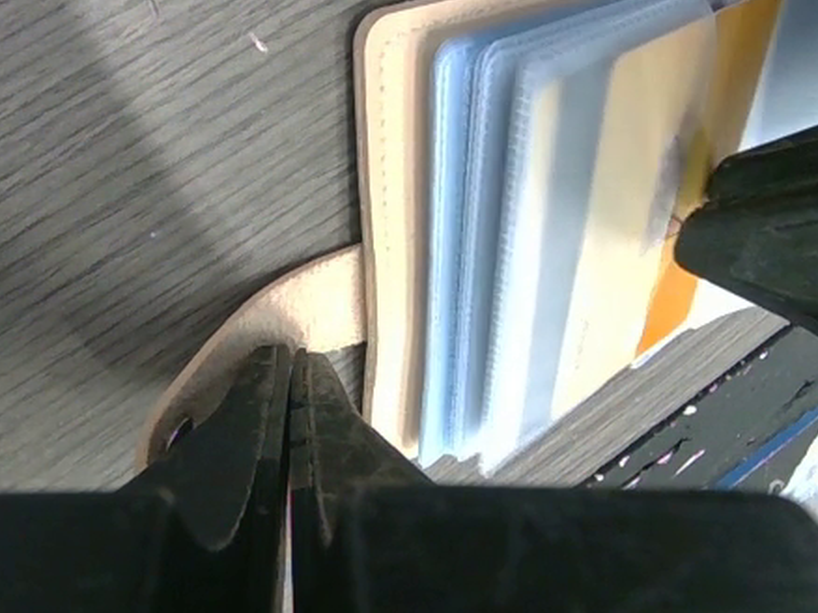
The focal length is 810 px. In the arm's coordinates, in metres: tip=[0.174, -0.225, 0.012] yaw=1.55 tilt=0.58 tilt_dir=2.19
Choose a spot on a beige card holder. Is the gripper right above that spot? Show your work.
Beige card holder: at (340, 303)
Where the gripper would land: (275, 356)
Gap right in the picture ≈ 0.013 m
Gap up in the picture ≈ 0.009 m
Picture right, in the arm's axes = (cos(yaw), sin(yaw)) = (cos(1.55), sin(1.55)) = (0.021, 1.000)
Picture up, in the arm's axes = (-sin(yaw), cos(yaw)) = (-1.000, 0.021)
Move = gap right × picture right + gap up × picture up = 0.013 × (0.021, 1.000) + 0.009 × (-1.000, 0.021) = (-0.009, 0.013) m
New position = tip + move = (0.174, -0.225) + (-0.009, 0.013) = (0.165, -0.212) m
Length of the move = √((-0.009)² + 0.013²) = 0.016 m
Lined up (within 0.02 m)? 0.016 < 0.02, so yes
